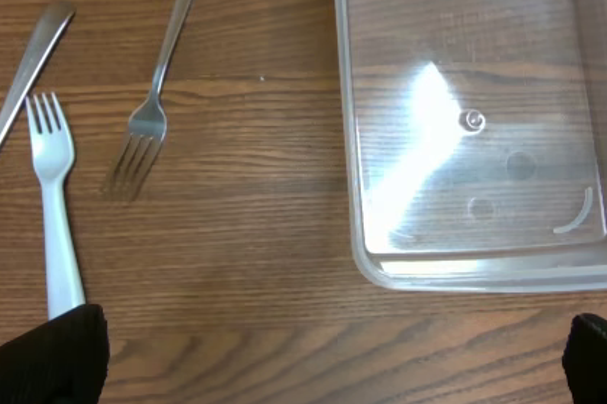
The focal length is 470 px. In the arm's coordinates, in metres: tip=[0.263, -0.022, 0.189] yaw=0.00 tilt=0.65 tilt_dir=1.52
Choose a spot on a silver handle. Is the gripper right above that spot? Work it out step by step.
Silver handle: at (58, 13)
Where the gripper would land: (321, 280)
Offset right in the picture ≈ -0.179 m
Offset up in the picture ≈ 0.171 m
Picture right, in the arm's axes = (cos(yaw), sin(yaw)) = (cos(0.00), sin(0.00)) = (1.000, 0.000)
Picture up, in the arm's axes = (-sin(yaw), cos(yaw)) = (0.000, 1.000)
Move = offset right · picture right + offset up · picture up = -0.179 · (1.000, 0.000) + 0.171 · (0.000, 1.000) = (-0.179, 0.171) m
New position = tip + move = (0.263, -0.022) + (-0.179, 0.171) = (0.084, 0.149) m
Length of the move = √((-0.179)² + 0.171²) = 0.248 m
Lined up (within 0.02 m)? 0.248 ≥ 0.02, so no
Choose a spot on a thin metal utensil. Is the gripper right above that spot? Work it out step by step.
Thin metal utensil: at (142, 141)
Where the gripper would land: (321, 280)
Offset right in the picture ≈ -0.115 m
Offset up in the picture ≈ 0.085 m
Picture right, in the arm's axes = (cos(yaw), sin(yaw)) = (cos(0.00), sin(0.00)) = (1.000, 0.000)
Picture up, in the arm's axes = (-sin(yaw), cos(yaw)) = (0.000, 1.000)
Move = offset right · picture right + offset up · picture up = -0.115 · (1.000, 0.000) + 0.085 · (0.000, 1.000) = (-0.115, 0.085) m
New position = tip + move = (0.263, -0.022) + (-0.115, 0.085) = (0.148, 0.063) m
Length of the move = √((-0.115)² + 0.085²) = 0.143 m
Lined up (within 0.02 m)? 0.143 ≥ 0.02, so no
